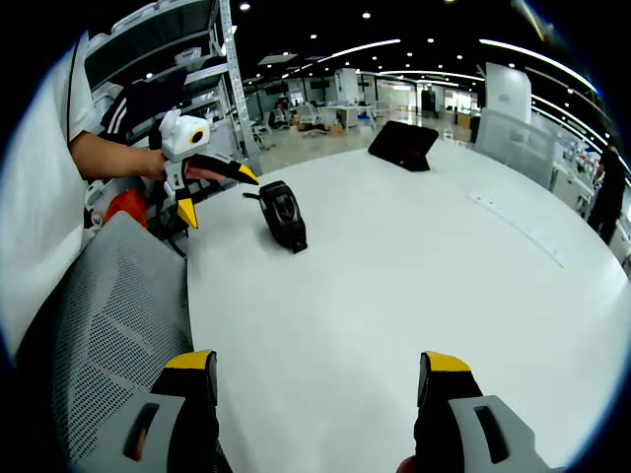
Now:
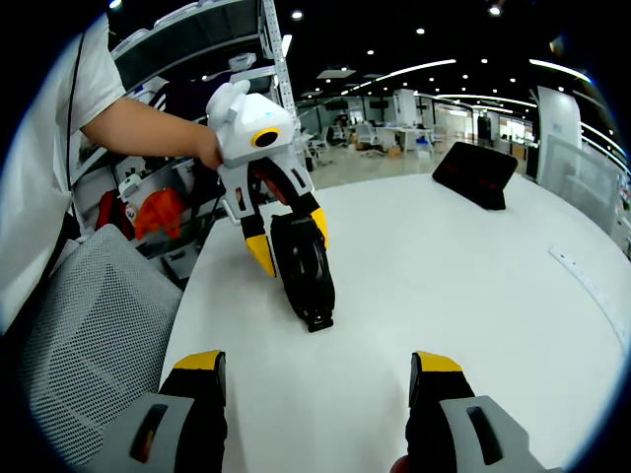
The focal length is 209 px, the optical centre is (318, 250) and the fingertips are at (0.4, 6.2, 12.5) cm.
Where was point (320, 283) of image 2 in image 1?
[298, 220]
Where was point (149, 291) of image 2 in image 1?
[161, 261]
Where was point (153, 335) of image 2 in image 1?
[170, 298]
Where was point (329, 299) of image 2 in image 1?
[304, 230]
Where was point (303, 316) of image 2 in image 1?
[288, 245]
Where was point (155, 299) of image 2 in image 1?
[166, 267]
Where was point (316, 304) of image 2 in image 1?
[296, 235]
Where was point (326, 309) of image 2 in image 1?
[302, 238]
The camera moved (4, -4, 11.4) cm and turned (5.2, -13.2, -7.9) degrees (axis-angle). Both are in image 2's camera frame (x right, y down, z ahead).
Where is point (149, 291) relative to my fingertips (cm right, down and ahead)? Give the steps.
Match in image 1: (161, 261)
Lens distortion: too large to triangulate
Estimated depth ≈ 21.4 cm
Right of the camera ≈ -23.2 cm
Down from the camera ≈ 5.6 cm
Offset = (right, down, depth) - fingertips = (-23.2, 5.6, 21.4) - (0.4, 6.2, 12.5) = (-23.6, -0.6, 8.9) cm
Between the fingers? no
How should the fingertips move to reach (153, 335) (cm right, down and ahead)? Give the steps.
Match in image 1: (170, 298)
Lens distortion: too large to triangulate
Estimated depth ≈ 18.7 cm
Right of the camera ≈ -20.9 cm
Down from the camera ≈ 10.8 cm
Offset = (right, down, depth) - fingertips = (-20.9, 10.8, 18.7) - (0.4, 6.2, 12.5) = (-21.3, 4.6, 6.2) cm
Between the fingers? no
